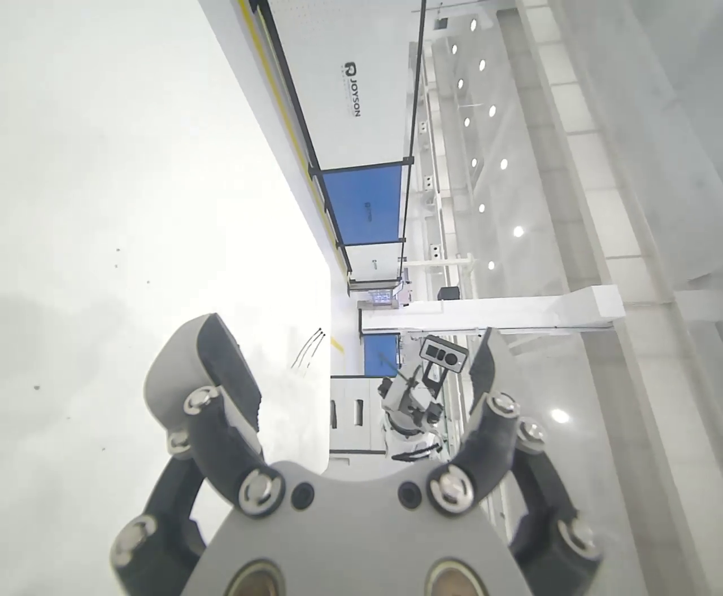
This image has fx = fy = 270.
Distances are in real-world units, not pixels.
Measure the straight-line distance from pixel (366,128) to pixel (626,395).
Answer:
356.6 cm
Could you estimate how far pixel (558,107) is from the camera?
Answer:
311.9 cm
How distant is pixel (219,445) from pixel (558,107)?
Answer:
479.7 cm
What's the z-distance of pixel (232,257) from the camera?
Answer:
31.3 cm
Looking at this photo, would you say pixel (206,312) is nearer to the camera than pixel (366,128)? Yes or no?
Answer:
yes
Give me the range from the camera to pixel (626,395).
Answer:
257.7 cm
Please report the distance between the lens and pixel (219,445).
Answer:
6.8 cm
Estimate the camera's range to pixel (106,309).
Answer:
16.7 cm
